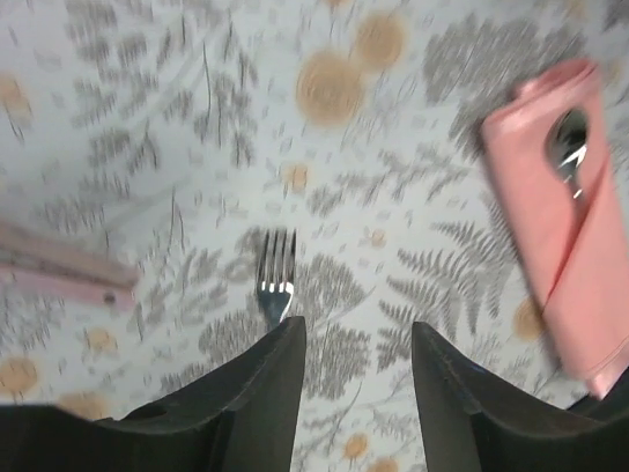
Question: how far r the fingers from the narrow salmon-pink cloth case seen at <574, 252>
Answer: 9.9 in

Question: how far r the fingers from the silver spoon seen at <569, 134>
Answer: 9.4 in

